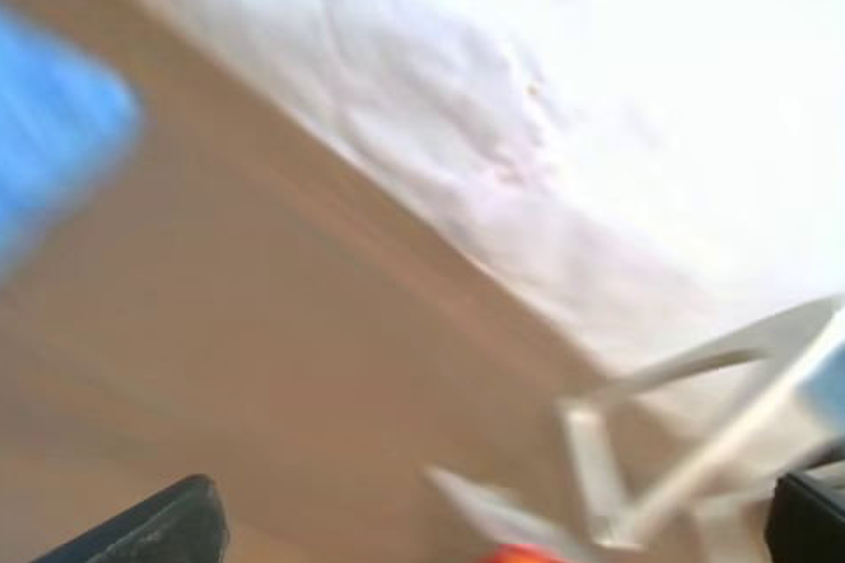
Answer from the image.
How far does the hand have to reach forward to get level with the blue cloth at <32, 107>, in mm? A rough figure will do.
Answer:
Around 235 mm.
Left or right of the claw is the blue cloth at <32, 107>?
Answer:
Left.
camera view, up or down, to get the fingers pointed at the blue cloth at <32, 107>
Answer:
Up.
